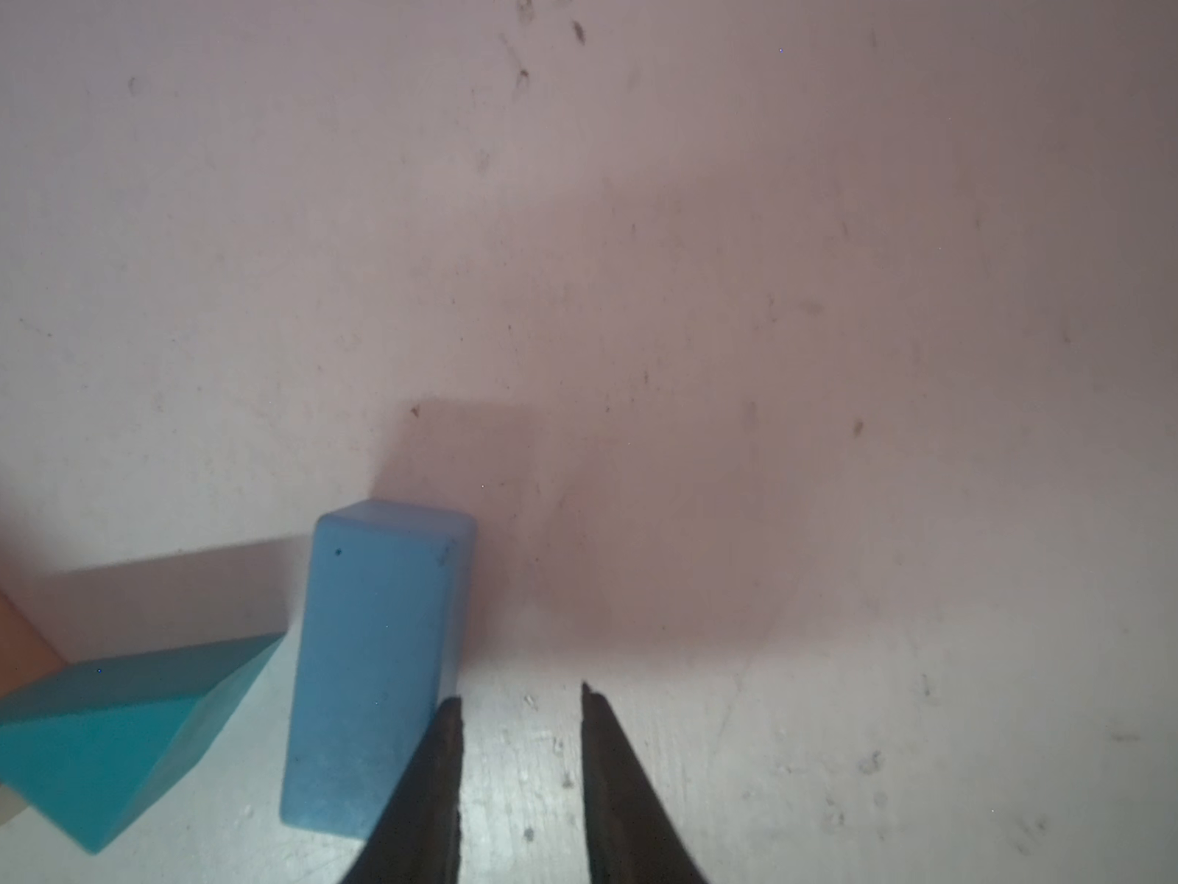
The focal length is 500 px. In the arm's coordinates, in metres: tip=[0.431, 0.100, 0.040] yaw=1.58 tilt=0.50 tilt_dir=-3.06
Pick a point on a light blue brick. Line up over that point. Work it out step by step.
Light blue brick: pixel (381, 666)
Spot straight below the gripper: (537, 662)
Error right in the picture: about -0.029 m
Error up in the picture: about 0.010 m
Picture right, in the arm's axes = (cos(yaw), sin(yaw)) = (cos(1.58), sin(1.58)) = (-0.009, 1.000)
Picture up, in the arm's axes = (-sin(yaw), cos(yaw)) = (-1.000, -0.009)
Move = error right * picture right + error up * picture up = -0.029 * (-0.009, 1.000) + 0.010 * (-1.000, -0.009) = (-0.010, -0.029) m
Target = tip + move = (0.431, 0.100) + (-0.010, -0.029) = (0.421, 0.071) m
Length of the move = sqrt((-0.010)^2 + (-0.029)^2) = 0.031 m
Lined up before moving (within 0.02 m)? 0.031 >= 0.02, so no
